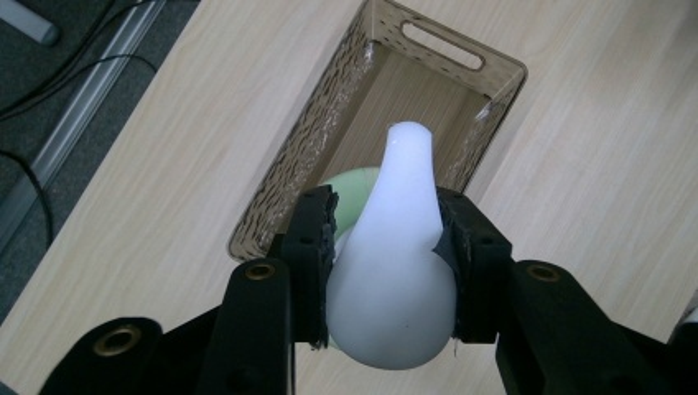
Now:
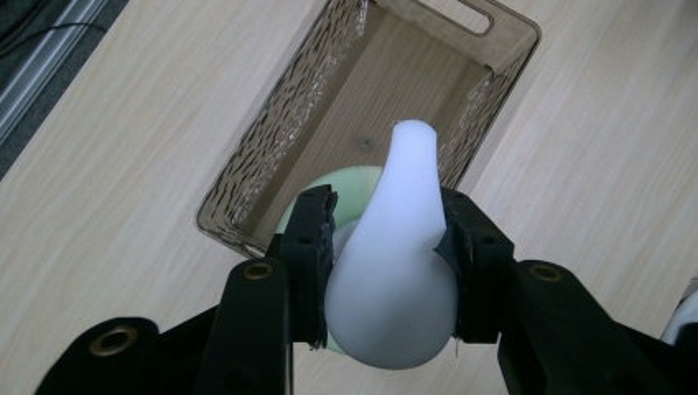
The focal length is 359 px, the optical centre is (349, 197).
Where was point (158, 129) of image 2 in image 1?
[195, 164]
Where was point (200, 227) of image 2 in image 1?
[231, 254]
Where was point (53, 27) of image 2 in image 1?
[100, 60]
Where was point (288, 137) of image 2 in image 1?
[307, 166]
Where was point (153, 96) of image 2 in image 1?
[190, 135]
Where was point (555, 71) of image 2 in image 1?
[552, 96]
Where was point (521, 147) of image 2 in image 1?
[520, 168]
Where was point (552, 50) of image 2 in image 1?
[549, 76]
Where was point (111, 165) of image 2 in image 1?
[156, 197]
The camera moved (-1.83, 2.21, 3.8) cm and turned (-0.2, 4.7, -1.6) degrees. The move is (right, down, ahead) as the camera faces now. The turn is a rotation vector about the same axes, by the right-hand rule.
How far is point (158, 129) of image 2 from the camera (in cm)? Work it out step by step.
In image 1: (195, 164)
Lens distortion: small
Without the rotation = (195, 164) rotated by (0.2, -4.7, 1.6) degrees = (160, 157)
Disparity in y = 157 - 129 = 28 px
Pixels from centre = 157 - 197 = -40 px
Depth = (focal length * move down - pixels from centre * move ahead) / disparity = (359 * 2.21 - (-40) * 3.8) / 28 = (793.39 - (-152)) / 28 = 945.39 / 28 = 33.8 cm
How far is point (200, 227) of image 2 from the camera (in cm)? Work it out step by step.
In image 1: (231, 254)
Lens distortion: small
Without the rotation = (231, 254) rotated by (0.2, -4.7, 1.6) degrees = (196, 251)
Disparity in y = 251 - 227 = 24 px
Pixels from centre = 251 - 197 = 54 px
Depth = (focal length * move down - pixels from centre * move ahead) / disparity = (359 * 2.21 - 54 * 3.8) / 24 = (793.39 - 205.2) / 24 = 588.19 / 24 = 24.5 cm
